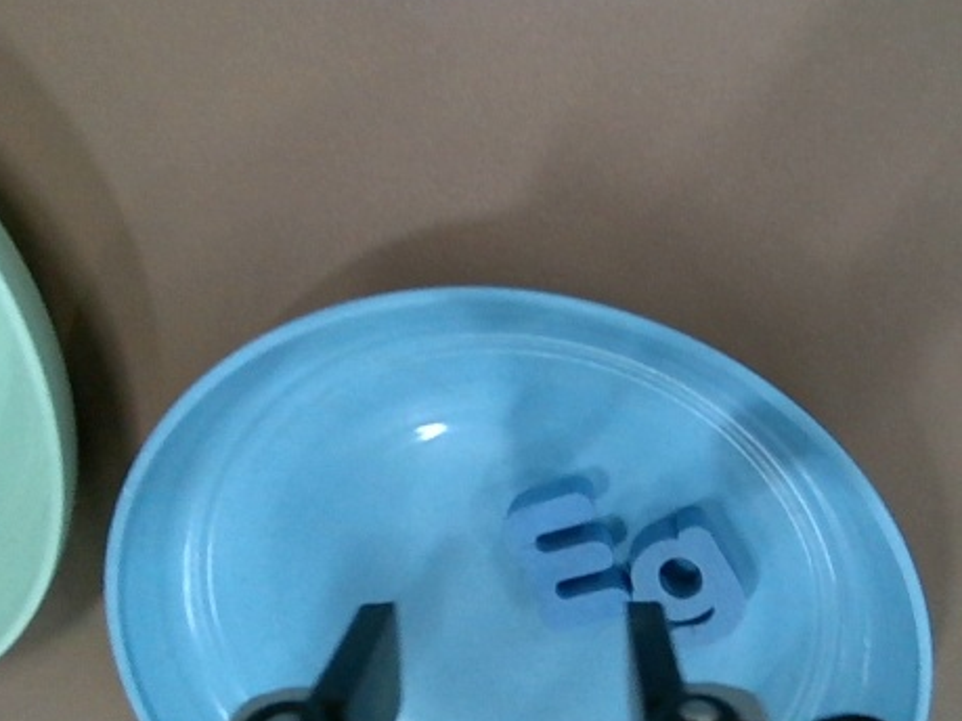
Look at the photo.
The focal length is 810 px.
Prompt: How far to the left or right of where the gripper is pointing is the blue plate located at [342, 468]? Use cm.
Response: About 4.3 cm left.

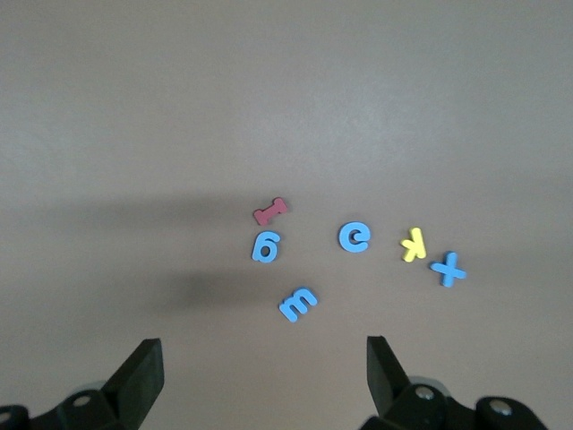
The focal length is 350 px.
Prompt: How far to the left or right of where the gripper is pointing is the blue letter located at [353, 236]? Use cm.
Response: About 7.9 cm right.

